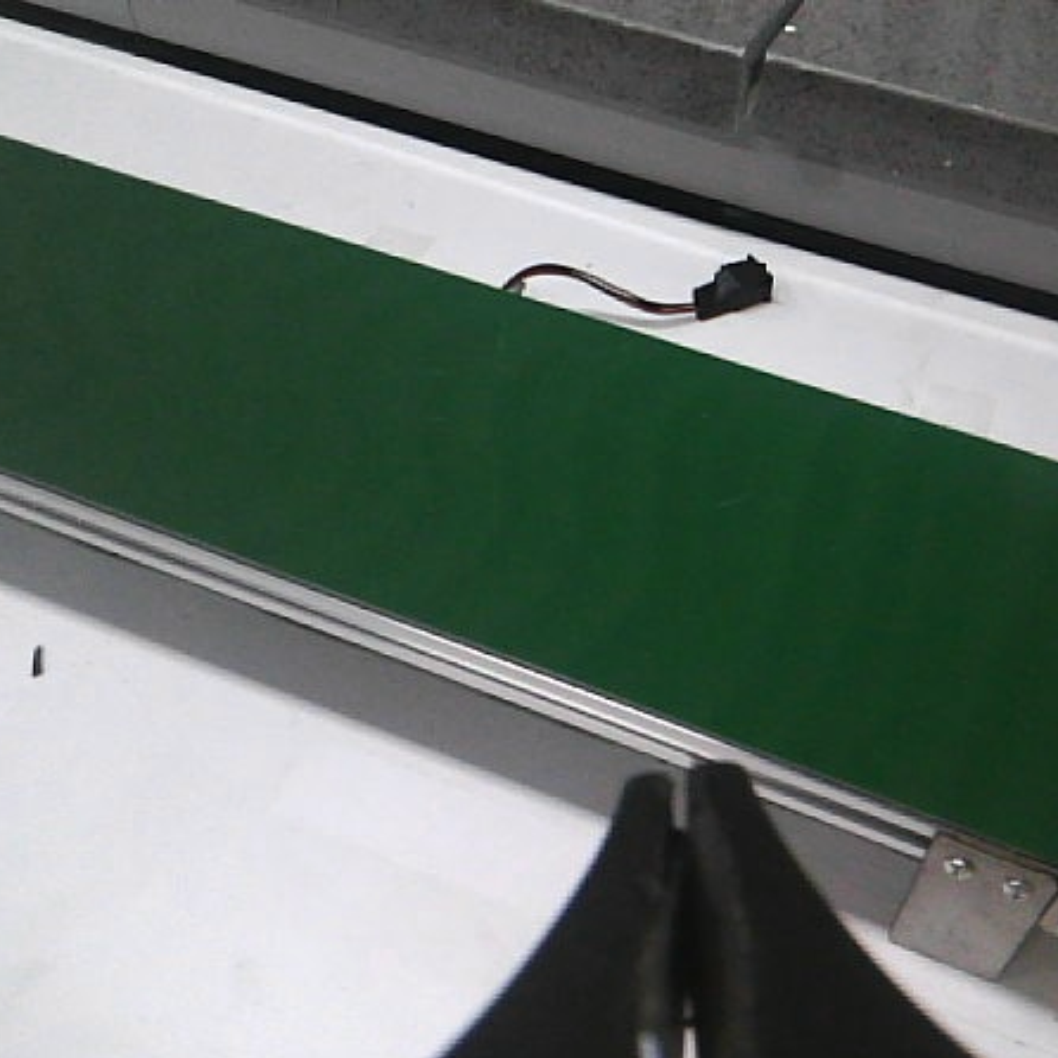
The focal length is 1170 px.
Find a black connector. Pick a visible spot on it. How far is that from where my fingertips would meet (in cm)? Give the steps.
Where the fingertips would meet: pixel (705, 862), depth ≈ 11.7 cm
Black connector: pixel (743, 283), depth ≈ 55.2 cm
Ahead = object depth − fingertip depth = 55.2 − 11.7 = 43.5 cm
Right of the fingertips ≈ 2.9 cm
Down from the fingertips ≈ -15.4 cm
Straight-line distance = √(ahead² + right² + down²) = √(43.5² + 2.9² + (-15.4)²) = 46.2 cm
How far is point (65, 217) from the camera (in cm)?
45.3
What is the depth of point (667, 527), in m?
0.371
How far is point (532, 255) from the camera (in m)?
0.569
